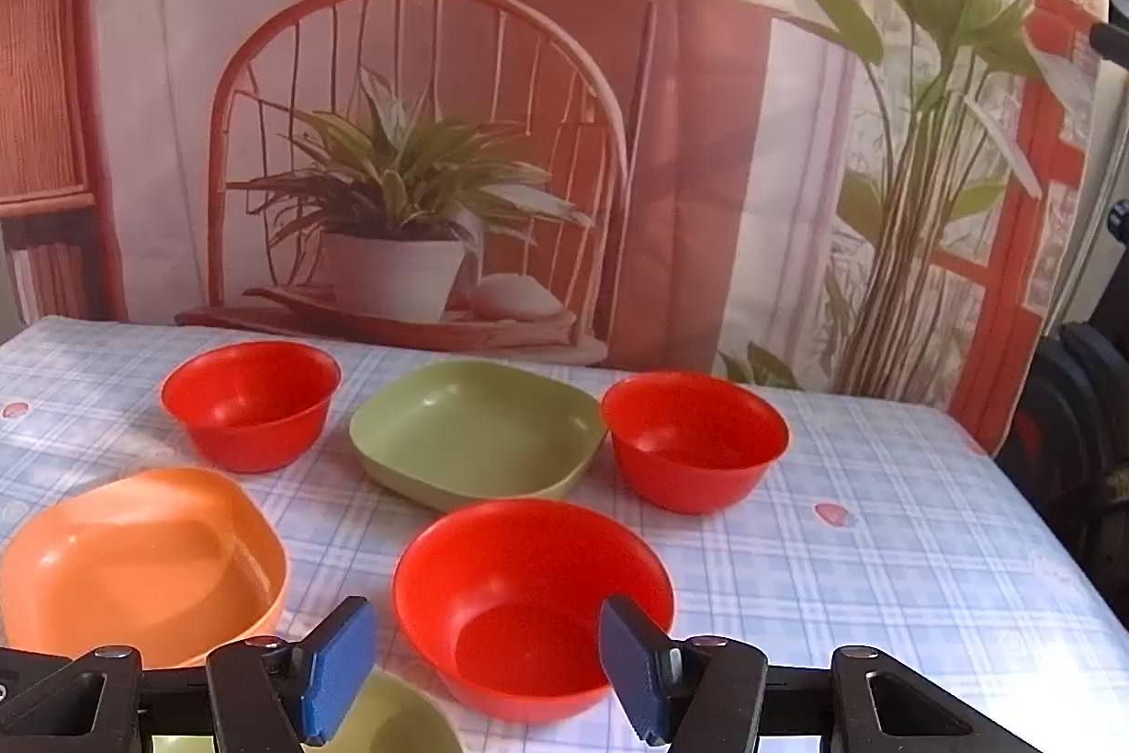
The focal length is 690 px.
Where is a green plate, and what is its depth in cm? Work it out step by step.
Position in the image: (455, 433)
Opposite edges: (355, 446), (601, 417)
Apparent size = sqrt((601 - 355)^2 + (446 - 417)^2) = 248 px
Real size ≈ 16.0 cm
Distance = focal length * real size / apparent size = 690 * 16.0 / 248 = 44.5 cm
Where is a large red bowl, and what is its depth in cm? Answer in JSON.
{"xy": [251, 405], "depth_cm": 46.7}
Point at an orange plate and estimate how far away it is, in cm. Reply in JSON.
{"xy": [163, 562], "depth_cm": 34.4}
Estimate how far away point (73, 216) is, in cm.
65.4
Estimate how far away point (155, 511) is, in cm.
36.1
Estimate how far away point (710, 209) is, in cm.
59.9
